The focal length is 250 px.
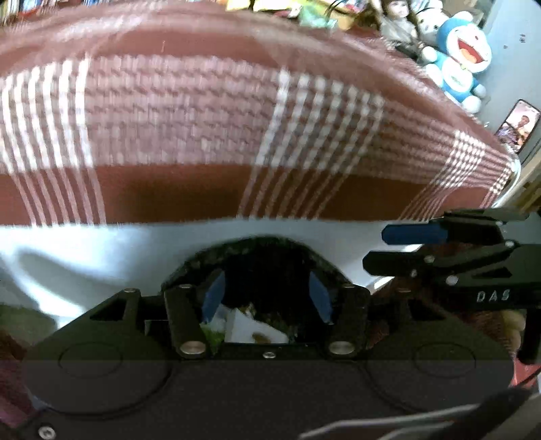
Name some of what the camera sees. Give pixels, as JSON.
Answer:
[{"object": "black bag", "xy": [270, 244]}, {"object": "phone", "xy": [517, 125]}]

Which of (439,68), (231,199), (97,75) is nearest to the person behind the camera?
(97,75)

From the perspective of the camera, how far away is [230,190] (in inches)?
8.33

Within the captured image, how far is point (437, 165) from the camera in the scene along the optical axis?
237 millimetres

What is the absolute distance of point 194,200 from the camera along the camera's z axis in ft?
0.687

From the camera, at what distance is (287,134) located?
177 millimetres

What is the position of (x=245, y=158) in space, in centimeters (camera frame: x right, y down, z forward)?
(-1.7, -4.1, 18.6)

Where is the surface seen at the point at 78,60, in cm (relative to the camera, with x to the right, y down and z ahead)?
(-11.8, -9.4, 9.9)

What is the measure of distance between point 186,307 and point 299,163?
15.1cm

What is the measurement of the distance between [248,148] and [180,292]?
0.390 ft

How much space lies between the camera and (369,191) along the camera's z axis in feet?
0.806

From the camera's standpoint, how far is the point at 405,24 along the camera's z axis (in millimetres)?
488

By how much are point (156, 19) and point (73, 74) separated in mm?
144

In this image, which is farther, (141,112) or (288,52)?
(288,52)

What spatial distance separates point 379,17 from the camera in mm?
503

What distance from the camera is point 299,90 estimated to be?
0.502 feet

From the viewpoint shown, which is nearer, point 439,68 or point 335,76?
point 335,76

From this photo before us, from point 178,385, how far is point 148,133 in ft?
0.491
